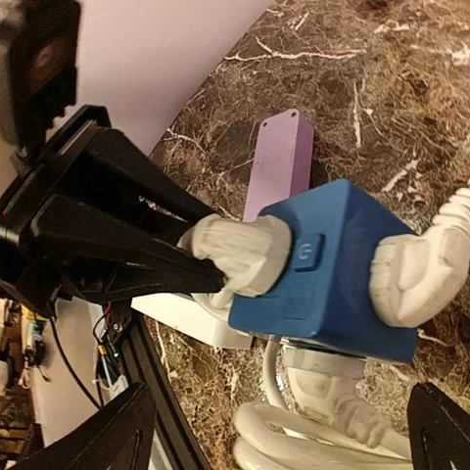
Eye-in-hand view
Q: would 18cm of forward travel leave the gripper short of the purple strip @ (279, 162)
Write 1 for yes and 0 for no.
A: 1
